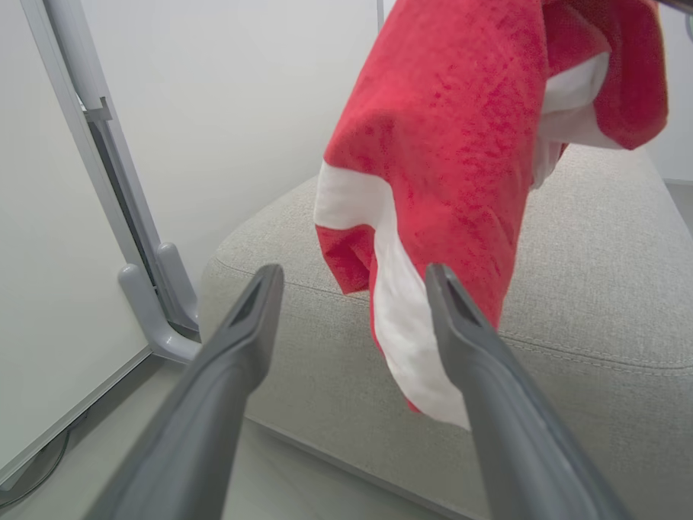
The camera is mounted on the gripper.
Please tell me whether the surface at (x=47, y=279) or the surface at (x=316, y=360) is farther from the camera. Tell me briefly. The surface at (x=47, y=279).
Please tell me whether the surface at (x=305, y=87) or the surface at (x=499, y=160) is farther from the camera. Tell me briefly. The surface at (x=305, y=87).
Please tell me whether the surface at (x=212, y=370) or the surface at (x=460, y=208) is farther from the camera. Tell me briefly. The surface at (x=460, y=208).
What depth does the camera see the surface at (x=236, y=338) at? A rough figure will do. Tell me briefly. About 8 cm from the camera.
